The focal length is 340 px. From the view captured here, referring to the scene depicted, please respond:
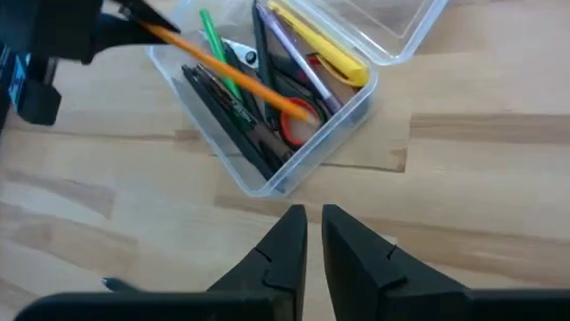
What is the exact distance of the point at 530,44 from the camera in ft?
0.710

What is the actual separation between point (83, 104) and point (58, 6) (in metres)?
0.280

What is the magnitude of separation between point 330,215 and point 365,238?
0.018 meters

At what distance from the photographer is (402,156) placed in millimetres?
236

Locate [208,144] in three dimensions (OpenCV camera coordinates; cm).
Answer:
(-7.1, -1.5, 31.8)

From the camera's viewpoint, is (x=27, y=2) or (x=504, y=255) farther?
(x=504, y=255)

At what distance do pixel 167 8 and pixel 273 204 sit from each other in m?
0.275

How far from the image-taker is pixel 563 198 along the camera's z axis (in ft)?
0.623

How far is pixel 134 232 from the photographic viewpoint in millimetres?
333

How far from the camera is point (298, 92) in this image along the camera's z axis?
274 mm

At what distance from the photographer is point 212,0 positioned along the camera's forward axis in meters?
0.364

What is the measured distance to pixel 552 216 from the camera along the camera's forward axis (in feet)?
0.623

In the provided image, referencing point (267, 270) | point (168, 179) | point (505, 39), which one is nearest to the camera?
point (267, 270)

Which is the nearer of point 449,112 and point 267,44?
point 449,112

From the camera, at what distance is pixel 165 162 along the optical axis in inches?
13.28

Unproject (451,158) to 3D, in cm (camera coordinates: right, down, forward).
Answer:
(11.0, -0.1, 22.1)

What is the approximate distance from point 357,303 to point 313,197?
7.37 inches
